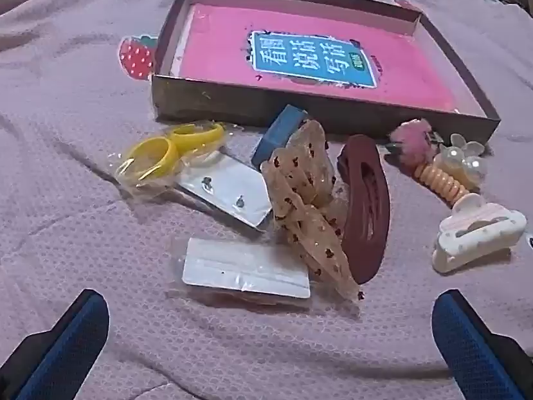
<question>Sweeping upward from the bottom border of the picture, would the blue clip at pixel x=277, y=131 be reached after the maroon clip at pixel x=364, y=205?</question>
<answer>Yes</answer>
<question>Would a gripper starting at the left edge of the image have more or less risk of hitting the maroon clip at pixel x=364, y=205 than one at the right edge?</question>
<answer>Less</answer>
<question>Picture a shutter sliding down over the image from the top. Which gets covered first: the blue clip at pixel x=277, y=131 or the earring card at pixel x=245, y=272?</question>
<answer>The blue clip</answer>
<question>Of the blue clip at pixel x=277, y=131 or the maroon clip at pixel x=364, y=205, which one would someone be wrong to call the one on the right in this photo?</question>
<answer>The blue clip</answer>
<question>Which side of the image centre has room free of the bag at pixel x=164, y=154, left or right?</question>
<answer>Right</answer>
